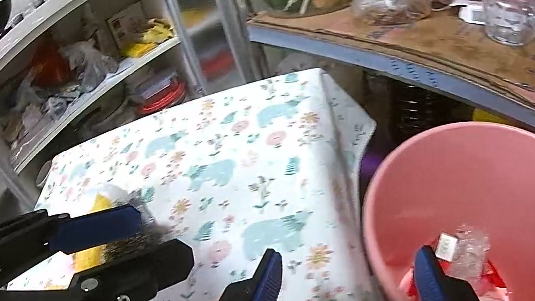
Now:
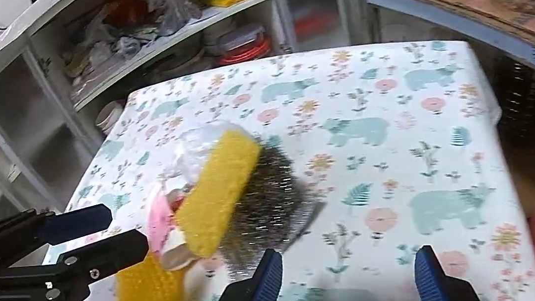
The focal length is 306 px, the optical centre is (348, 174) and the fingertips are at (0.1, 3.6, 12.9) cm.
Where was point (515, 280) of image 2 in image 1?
[323, 296]
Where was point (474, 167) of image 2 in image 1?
[300, 193]
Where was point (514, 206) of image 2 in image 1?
[330, 226]
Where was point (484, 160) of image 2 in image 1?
[308, 185]
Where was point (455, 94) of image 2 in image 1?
[296, 124]
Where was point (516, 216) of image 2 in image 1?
[330, 236]
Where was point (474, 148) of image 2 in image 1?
[302, 175]
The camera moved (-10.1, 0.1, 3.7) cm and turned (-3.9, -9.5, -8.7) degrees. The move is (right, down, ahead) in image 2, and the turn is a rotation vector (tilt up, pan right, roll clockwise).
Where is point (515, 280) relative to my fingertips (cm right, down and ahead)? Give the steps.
Match in image 1: (323, 296)
Lens distortion: too large to triangulate
Depth ≈ 16.7 cm
Right of the camera ≈ 10.8 cm
Down from the camera ≈ 6.8 cm
Offset = (right, down, depth) - fingertips = (10.8, 6.8, 16.7) - (0.1, 3.6, 12.9) = (10.7, 3.2, 3.8) cm
If I closed now, would that point be between the fingertips? no
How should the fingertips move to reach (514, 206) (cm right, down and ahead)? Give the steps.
Match in image 1: (330, 226)
Lens distortion: too large to triangulate
Depth ≈ 20.1 cm
Right of the camera ≈ 12.3 cm
Down from the camera ≈ 2.3 cm
Offset = (right, down, depth) - fingertips = (12.3, 2.3, 20.1) - (0.1, 3.6, 12.9) = (12.2, -1.3, 7.2) cm
If I closed now, would that point be between the fingertips? no
